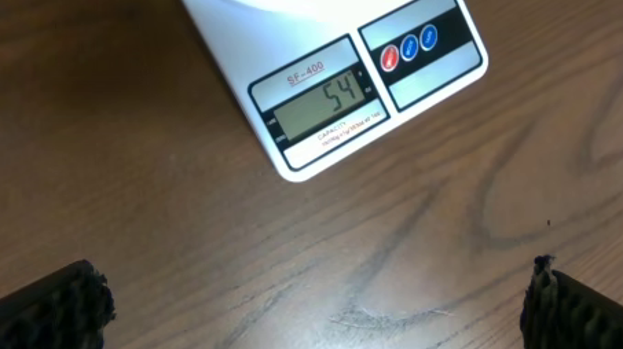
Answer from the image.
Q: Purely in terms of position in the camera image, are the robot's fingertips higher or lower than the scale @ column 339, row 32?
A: Lower.
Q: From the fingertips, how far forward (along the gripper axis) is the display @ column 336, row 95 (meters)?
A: 0.169 m.
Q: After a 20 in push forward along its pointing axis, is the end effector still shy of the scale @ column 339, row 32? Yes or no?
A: No.
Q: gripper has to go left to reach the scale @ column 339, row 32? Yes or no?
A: No.
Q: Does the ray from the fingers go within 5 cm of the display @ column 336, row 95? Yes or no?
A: Yes.
